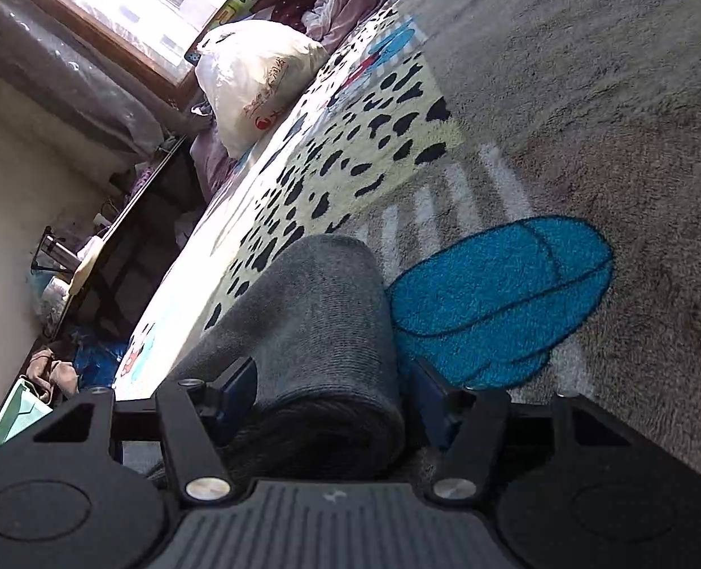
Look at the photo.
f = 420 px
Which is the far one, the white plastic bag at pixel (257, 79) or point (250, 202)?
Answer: white plastic bag at pixel (257, 79)
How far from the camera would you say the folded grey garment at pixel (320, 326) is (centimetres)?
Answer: 14.0
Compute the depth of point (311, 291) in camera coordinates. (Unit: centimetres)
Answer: 15.7
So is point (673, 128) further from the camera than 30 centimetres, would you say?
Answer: no
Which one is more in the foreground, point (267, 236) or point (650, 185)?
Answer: point (650, 185)
